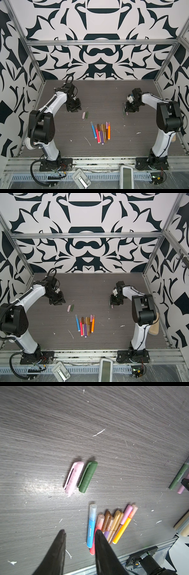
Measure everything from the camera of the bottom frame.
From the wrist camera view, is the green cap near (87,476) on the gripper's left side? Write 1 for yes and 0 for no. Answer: 0
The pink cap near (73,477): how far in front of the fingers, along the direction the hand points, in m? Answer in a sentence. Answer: The forward distance from the fingertips along the gripper's pointing direction to the pink cap near (73,477) is 0.094 metres.
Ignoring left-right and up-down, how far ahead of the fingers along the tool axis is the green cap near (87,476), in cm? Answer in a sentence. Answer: The gripper's remaining advance to be level with the green cap near (87,476) is 10.4 centimetres.
